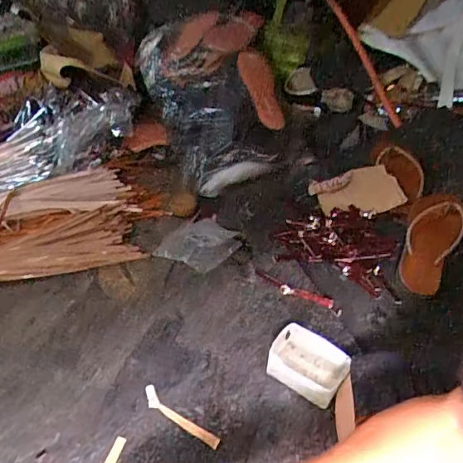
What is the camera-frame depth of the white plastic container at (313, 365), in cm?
65.1
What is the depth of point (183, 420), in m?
0.618
